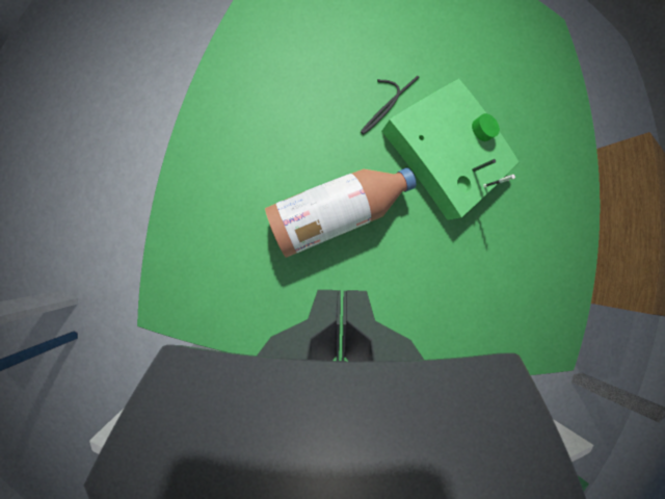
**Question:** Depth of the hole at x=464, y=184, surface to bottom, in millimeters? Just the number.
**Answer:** 12

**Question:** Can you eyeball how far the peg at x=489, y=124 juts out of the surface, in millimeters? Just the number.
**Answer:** 22

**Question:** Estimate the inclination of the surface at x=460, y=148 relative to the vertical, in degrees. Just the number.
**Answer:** 90

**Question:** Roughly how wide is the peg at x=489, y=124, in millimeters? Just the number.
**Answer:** 39

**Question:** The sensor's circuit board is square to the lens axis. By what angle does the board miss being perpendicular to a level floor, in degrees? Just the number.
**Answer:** 84

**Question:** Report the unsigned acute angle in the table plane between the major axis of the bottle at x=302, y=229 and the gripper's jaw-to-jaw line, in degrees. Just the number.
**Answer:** 24

